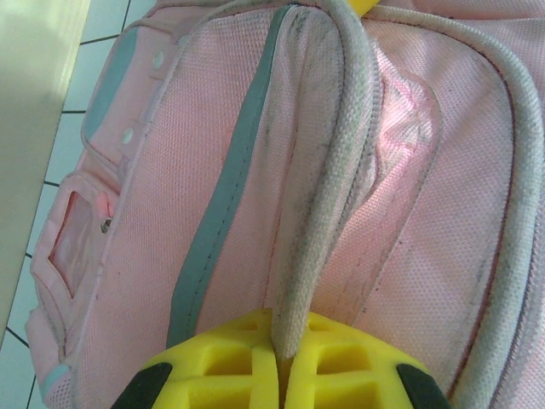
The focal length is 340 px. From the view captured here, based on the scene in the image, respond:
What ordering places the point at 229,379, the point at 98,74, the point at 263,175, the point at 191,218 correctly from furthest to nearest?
the point at 98,74, the point at 191,218, the point at 263,175, the point at 229,379

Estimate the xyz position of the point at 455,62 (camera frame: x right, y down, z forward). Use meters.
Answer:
(0.055, -0.043, 0.100)

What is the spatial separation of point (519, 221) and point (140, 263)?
137mm

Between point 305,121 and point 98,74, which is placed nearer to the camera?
point 305,121

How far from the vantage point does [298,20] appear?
3.60 inches

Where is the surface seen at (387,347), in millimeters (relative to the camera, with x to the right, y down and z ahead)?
(25, 30, 71)

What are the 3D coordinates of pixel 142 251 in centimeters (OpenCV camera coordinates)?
(-5.7, 2.0, 14.9)

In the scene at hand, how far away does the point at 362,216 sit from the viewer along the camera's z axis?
8.9 centimetres

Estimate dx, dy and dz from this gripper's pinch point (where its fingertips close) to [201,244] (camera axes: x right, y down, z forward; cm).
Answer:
(-2.4, -2.2, 1.7)

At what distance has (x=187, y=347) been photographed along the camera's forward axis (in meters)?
0.071

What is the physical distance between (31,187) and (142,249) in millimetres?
401

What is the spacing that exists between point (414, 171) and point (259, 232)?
0.151ft

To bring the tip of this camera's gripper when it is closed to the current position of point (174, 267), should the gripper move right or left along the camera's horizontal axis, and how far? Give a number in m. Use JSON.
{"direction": "left", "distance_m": 0.039}

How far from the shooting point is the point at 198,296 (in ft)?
0.363

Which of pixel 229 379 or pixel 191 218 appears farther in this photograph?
pixel 191 218

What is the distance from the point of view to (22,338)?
16.51 inches

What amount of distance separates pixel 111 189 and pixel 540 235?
25.3cm

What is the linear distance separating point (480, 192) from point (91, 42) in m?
0.522

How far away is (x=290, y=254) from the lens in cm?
7.0

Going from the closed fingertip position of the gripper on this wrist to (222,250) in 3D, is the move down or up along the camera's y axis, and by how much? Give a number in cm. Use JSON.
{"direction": "up", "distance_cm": 2.0}

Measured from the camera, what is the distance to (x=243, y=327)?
8.1cm

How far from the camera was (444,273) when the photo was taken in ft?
0.276

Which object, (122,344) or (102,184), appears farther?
(102,184)

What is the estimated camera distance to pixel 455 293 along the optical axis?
0.082 m

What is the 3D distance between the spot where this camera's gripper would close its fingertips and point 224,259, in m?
0.027

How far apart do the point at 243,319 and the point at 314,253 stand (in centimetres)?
3.0

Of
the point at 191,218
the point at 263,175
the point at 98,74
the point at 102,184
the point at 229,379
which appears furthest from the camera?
the point at 98,74
